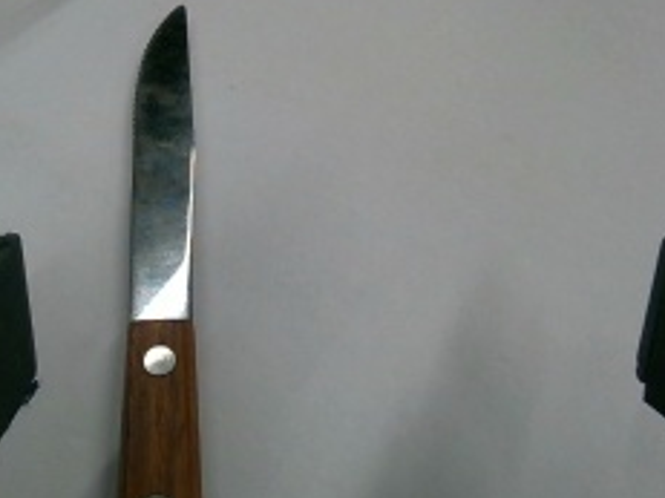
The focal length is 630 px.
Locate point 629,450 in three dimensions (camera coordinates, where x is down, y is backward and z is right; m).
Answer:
(0.041, -0.136, 0.061)

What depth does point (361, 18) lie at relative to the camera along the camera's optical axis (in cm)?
20.5

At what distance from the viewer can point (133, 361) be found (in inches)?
4.71

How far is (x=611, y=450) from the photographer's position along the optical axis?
0.14m

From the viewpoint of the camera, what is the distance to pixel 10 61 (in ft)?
0.55

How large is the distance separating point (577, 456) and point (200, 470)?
7.6 centimetres

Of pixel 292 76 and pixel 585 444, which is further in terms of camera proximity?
pixel 292 76

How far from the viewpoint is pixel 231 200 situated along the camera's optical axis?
15.5 centimetres

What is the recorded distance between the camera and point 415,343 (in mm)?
141

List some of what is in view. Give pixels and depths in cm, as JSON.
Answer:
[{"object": "knife", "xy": [159, 303], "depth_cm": 13.0}]

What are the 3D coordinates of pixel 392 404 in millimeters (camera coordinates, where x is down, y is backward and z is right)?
(32, -133, 12)

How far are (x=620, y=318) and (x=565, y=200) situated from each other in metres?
0.04

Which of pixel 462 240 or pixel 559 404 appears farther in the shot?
pixel 462 240

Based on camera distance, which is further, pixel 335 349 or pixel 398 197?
pixel 398 197

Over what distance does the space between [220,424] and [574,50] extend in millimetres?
170

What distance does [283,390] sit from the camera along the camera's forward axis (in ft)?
0.43

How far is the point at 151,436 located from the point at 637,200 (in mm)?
142

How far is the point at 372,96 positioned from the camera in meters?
0.18
